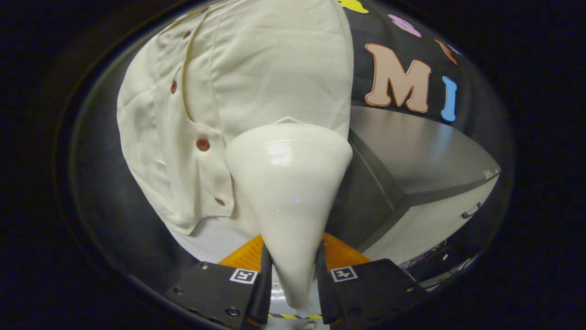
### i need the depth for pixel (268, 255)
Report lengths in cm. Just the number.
9

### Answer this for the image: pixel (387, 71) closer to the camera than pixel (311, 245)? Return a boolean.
False

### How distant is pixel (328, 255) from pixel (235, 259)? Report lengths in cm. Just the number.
7

